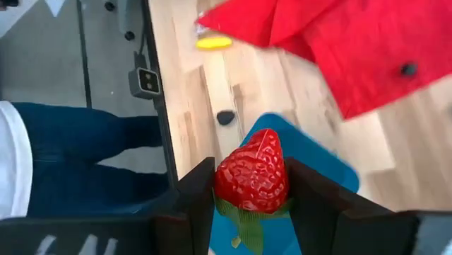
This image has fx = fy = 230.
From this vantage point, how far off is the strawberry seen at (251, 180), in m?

About 0.085 metres.

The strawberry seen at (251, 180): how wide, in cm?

About 2.7 centimetres.

